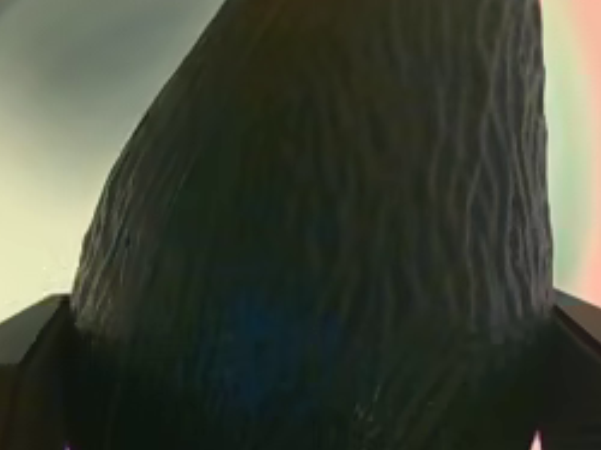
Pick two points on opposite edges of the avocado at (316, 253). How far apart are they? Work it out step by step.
Actual size ≈ 5.3 cm
Edges: (85, 241), (551, 266)
Apparent size = √((551 − 85)² + (266 − 241)²) = 467 px
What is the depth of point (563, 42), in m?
0.23
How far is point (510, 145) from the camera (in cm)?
10.0
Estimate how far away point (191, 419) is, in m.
0.10
